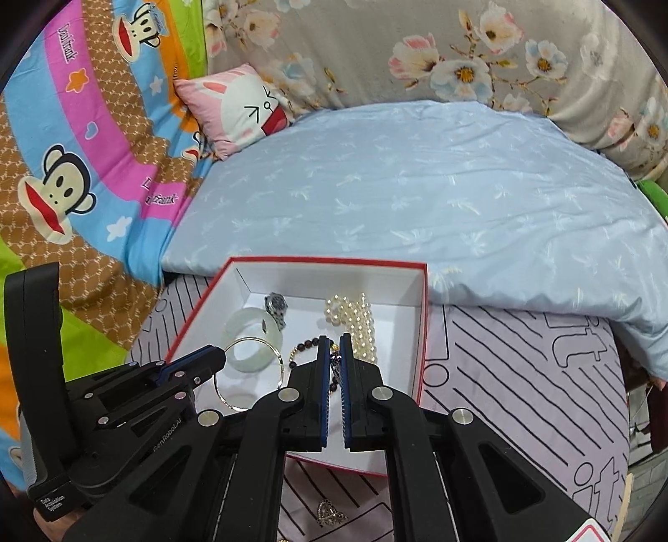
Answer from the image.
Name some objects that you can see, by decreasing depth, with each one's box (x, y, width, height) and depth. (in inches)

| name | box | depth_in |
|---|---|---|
| pink rabbit pillow | [174, 64, 115, 96] | 25.9 |
| light blue quilt | [162, 101, 506, 278] | 12.4 |
| silver wristwatch | [265, 293, 23, 37] | 11.7 |
| pale jade bangle | [222, 307, 61, 66] | 11.1 |
| white box | [166, 256, 262, 219] | 10.5 |
| pearl necklace | [324, 293, 53, 70] | 9.9 |

